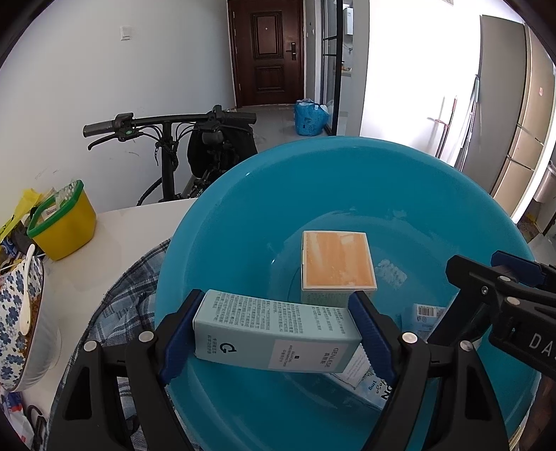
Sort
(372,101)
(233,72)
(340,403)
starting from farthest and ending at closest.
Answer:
1. (233,72)
2. (372,101)
3. (340,403)

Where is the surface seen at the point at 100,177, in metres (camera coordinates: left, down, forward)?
(0.731, -0.209, 0.659)

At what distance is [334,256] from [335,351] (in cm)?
9.1

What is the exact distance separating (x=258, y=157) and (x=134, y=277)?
0.621 feet

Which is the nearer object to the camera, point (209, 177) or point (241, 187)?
point (241, 187)

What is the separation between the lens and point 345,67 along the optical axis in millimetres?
1674

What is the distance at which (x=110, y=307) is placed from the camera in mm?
167

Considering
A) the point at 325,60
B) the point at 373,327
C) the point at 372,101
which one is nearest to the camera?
the point at 373,327

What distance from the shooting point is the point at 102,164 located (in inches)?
26.07

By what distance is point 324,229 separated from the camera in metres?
0.253

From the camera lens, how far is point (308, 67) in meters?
2.761

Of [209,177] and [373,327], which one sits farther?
[209,177]

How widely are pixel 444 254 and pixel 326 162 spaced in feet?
0.615

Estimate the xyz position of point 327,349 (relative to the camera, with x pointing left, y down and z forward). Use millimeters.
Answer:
(-23, 56, 85)

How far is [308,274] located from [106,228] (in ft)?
1.169

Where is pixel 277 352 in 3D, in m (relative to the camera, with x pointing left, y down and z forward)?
(0.000, 0.056, 0.085)

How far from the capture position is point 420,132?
1.190m

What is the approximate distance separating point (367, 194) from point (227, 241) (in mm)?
181

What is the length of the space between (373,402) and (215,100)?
9.331 ft

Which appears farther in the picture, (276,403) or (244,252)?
(244,252)

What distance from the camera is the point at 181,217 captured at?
0.303 meters

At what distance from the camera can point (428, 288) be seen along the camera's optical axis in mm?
199

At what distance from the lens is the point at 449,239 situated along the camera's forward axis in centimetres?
20.7
